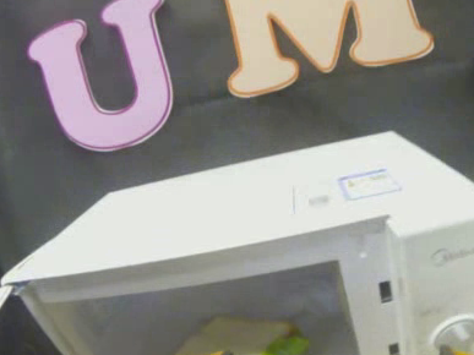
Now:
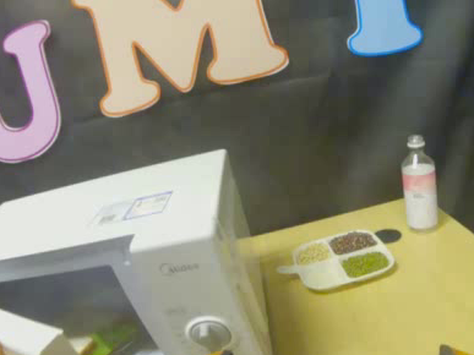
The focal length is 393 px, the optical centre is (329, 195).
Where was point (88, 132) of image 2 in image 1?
[204, 116]
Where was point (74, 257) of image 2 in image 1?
[281, 252]
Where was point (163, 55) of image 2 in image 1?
[303, 31]
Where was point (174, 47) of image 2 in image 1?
[315, 22]
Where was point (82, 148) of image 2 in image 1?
[190, 136]
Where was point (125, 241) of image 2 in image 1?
[372, 225]
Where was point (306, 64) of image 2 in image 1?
[446, 50]
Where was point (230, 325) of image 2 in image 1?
out of view
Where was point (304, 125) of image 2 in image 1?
[449, 114]
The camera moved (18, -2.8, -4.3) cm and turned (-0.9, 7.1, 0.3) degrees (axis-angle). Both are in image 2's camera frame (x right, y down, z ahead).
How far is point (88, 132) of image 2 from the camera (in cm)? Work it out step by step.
Same point in image 1: (204, 116)
Lens distortion: too large to triangulate
Estimated depth ≈ 64.2 cm
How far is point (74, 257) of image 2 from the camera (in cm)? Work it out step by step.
Same point in image 1: (281, 252)
Lens distortion: too large to triangulate
Estimated depth ≈ 30.8 cm
